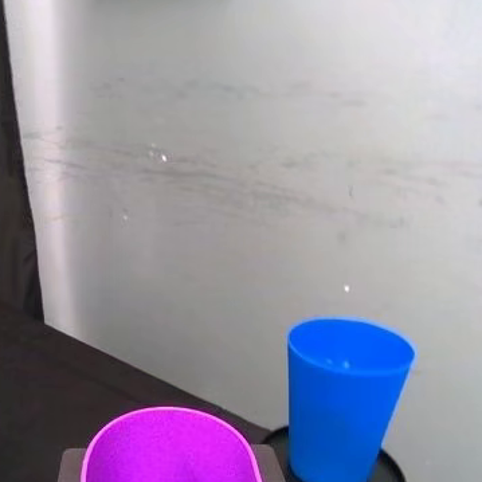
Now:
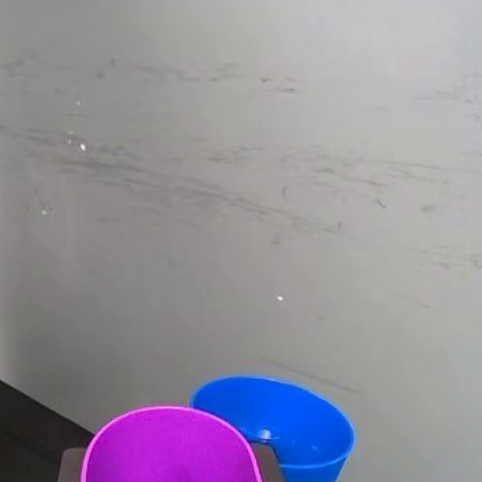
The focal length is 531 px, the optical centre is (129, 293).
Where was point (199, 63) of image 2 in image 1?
[273, 82]
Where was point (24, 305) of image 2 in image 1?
[104, 302]
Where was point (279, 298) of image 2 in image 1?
[346, 288]
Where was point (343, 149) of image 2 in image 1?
[405, 153]
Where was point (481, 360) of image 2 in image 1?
out of view
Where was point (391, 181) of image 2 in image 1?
[450, 180]
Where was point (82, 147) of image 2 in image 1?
[163, 157]
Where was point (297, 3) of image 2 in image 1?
[363, 28]
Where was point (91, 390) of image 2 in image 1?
[165, 379]
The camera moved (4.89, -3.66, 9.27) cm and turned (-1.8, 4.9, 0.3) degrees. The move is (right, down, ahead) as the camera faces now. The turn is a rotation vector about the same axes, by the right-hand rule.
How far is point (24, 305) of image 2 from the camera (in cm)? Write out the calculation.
Same point in image 1: (104, 302)
Lens distortion: small
With the camera's turn undone = (104, 302) rotated by (1.8, -4.9, -0.3) degrees = (58, 286)
Shift in x = 58 - 24 = 34 px
Pixels from centre = 58 - 129 = -71 px
Depth = (focal length * move right - pixels from centre * move ahead) / shift = (531 * 4.89 - (-71) * 9.27) / 34 = (2596.59 - (-658.17)) / 34 = 3254.76 / 34 = 95.7 cm
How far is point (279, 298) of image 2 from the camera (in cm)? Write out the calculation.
Same point in image 1: (346, 288)
Lens distortion: small
With the camera's turn undone = (346, 288) rotated by (1.8, -4.9, -0.3) degrees = (295, 271)
Shift in y = 271 - 298 = -27 px
Pixels from centre = 271 - 293 = -22 px
Depth = (focal length * move down - pixels from centre * move ahead) / shift = (531 * (-3.66) - (-22) * 9.27) / (-27) = (-1943.46 - (-203.94)) / (-27) = -1739.52 / (-27) = 64.4 cm
